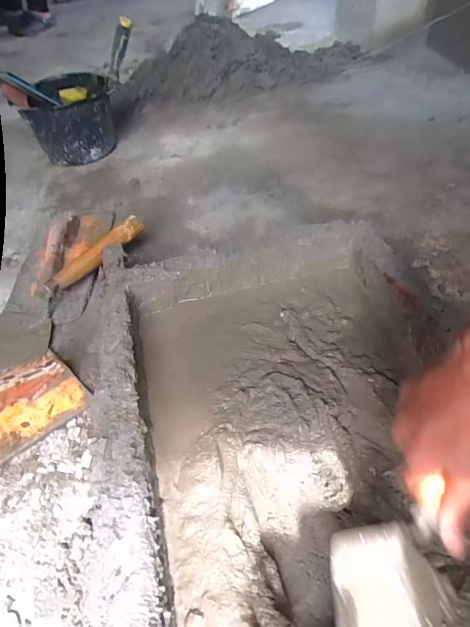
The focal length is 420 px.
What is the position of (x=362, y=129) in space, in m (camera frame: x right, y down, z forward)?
(0.370, -0.536, 1.225)

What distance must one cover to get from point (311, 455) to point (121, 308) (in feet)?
1.043

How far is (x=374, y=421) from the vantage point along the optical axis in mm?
509

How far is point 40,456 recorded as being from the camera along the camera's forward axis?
0.562m

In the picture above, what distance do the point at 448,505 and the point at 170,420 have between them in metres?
0.324

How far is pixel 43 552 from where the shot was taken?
47.4cm

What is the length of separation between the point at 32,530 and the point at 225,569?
0.246 metres

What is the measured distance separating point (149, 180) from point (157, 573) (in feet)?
3.121

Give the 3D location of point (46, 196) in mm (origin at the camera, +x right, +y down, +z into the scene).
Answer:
(-504, -314, 1124)

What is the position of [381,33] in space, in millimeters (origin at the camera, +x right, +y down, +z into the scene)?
(562, -1074, 1612)

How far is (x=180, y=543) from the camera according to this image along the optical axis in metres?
0.427

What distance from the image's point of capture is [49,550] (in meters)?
0.474

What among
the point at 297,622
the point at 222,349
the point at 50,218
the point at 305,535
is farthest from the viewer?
the point at 50,218

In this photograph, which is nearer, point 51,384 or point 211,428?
point 211,428

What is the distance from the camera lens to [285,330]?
0.623m

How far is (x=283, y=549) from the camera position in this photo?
44.9 centimetres

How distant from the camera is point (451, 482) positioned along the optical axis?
310mm

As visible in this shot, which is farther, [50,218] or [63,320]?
[50,218]

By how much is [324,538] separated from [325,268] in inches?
16.68

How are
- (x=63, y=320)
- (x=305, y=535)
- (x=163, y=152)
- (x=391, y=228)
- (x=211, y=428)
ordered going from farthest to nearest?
1. (x=163, y=152)
2. (x=391, y=228)
3. (x=63, y=320)
4. (x=211, y=428)
5. (x=305, y=535)

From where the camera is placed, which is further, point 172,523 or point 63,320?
point 63,320

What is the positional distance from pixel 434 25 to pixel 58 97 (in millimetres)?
1160

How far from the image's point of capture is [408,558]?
0.345 m
